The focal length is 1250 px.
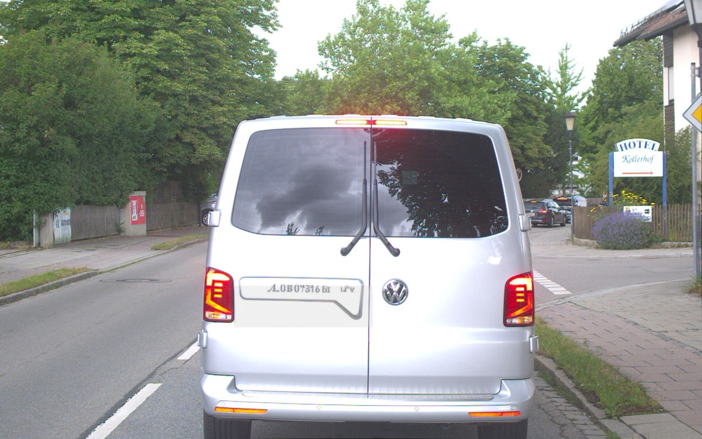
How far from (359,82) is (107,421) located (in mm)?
72221

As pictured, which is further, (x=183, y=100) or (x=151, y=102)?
(x=183, y=100)

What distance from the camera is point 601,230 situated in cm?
3460

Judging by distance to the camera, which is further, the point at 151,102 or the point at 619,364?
the point at 151,102

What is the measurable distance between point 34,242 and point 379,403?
93.7 feet

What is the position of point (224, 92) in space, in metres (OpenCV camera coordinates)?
(-4.59, -4.48, 46.22)

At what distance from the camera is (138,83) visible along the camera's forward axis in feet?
133

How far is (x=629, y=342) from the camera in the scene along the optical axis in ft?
40.8

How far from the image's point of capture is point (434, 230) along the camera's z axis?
650 cm

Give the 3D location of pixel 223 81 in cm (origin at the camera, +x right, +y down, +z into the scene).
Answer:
(-460, -492, 4628)

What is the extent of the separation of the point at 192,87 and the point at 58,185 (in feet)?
38.7

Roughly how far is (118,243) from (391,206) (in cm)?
3094

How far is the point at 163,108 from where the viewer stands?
44.4m

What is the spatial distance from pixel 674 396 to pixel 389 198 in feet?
12.6

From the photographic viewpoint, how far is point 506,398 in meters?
6.43

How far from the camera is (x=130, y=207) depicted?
42.8 meters

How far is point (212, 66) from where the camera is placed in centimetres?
4646

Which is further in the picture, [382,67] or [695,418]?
[382,67]

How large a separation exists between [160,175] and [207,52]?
4.81m

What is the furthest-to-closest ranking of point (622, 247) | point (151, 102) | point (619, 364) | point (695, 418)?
point (151, 102)
point (622, 247)
point (619, 364)
point (695, 418)

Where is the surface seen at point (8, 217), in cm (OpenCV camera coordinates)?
(-912, 6, 3357)

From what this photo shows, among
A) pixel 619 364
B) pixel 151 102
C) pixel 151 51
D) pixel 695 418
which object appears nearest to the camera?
pixel 695 418

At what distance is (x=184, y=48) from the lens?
4454 cm
